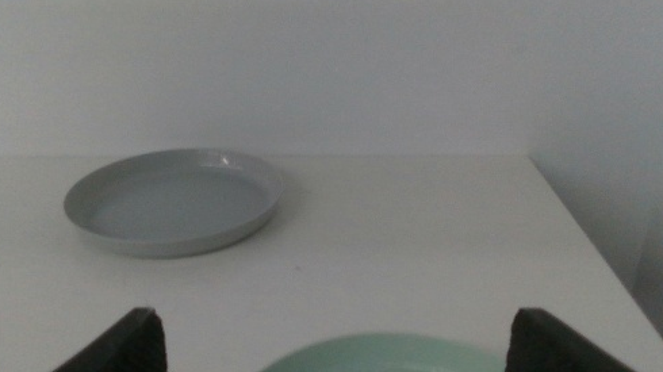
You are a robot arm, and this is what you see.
Question: Need depth of the surface at (359, 46) from the camera. (in inches) A rough figure will do. Spell it out.
Answer: twenty-four inches

Question: Quick one: the surface at (627, 322) nearer the lens than the surface at (19, 230)? (yes/no)
Answer: yes

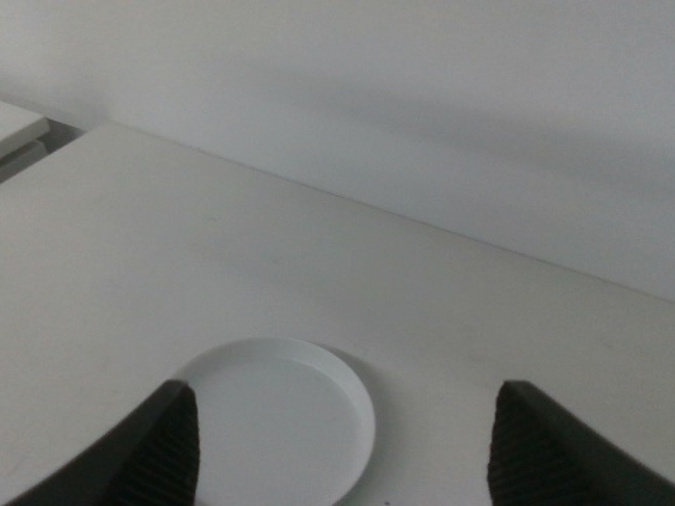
Question: Need depth of the surface at (506, 239) from the camera. (in inches) A rough figure will do. Spell it out.
Answer: twenty-eight inches

Question: Quick one: the surface at (262, 377) nearer the lens than the surface at (187, 211)? (yes/no)
Answer: yes

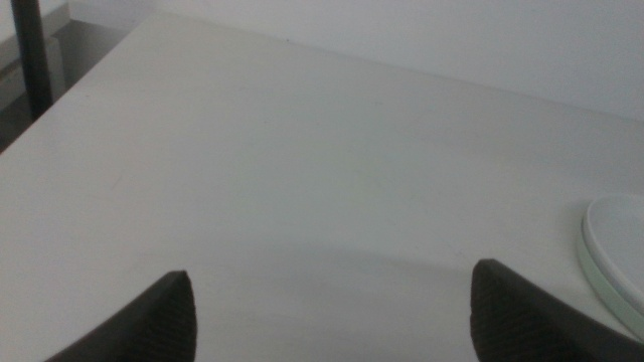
Question: Need depth of the surface at (48, 39) from the camera. (in inches) A rough figure will do. Spell it out.
Answer: twenty-two inches

Question: Quick one: the surface at (526, 115) nearer the lens than the surface at (406, 193)? (yes/no)
Answer: no

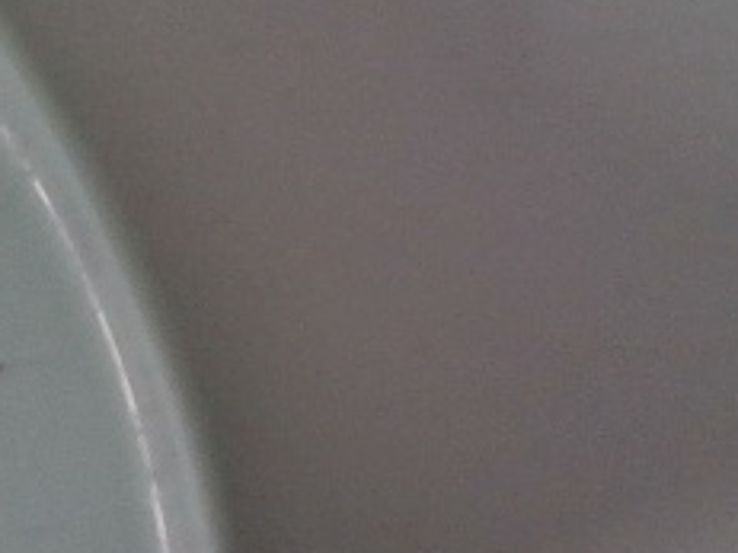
Question: Need depth of the surface at (615, 167) from the camera. (in inches) A rough figure will do. Spell it out.
Answer: five inches

